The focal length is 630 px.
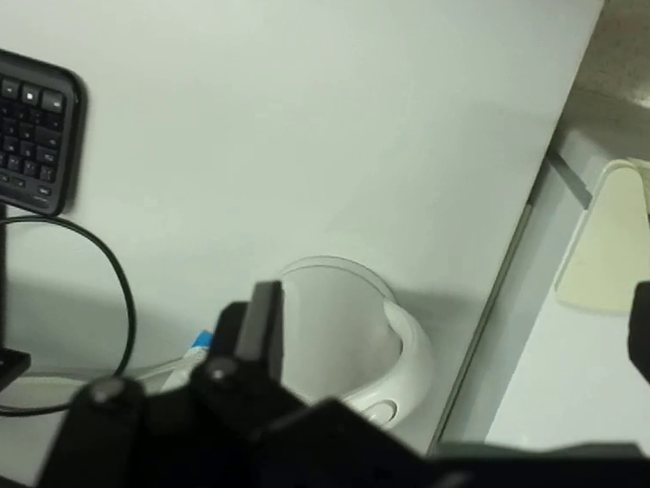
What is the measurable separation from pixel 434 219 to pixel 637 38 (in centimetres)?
93.8

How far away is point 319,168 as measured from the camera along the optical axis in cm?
67.5

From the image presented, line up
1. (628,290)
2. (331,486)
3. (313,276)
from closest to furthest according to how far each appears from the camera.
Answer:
(331,486) → (628,290) → (313,276)

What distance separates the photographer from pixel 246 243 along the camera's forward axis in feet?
2.364

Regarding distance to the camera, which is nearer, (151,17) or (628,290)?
(628,290)

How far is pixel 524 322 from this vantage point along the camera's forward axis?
0.572 meters

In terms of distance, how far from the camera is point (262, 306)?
0.471 feet

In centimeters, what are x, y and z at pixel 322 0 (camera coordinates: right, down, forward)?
(-0.2, -23.8, 61.8)

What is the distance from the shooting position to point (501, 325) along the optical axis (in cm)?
64.6

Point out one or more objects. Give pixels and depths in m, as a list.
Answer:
- white rectangular table (216, 96): 0.672 m
- white plastic electric kettle (338, 329): 0.625 m

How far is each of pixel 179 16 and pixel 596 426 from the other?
21.96 inches

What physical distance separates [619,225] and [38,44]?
0.610 m

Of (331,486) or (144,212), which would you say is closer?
(331,486)

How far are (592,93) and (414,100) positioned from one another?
0.906 metres

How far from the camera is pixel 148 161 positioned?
0.712m

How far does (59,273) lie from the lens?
789 mm

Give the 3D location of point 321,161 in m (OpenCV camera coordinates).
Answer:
(-0.004, -0.087, 0.671)

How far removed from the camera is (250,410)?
10.5 centimetres
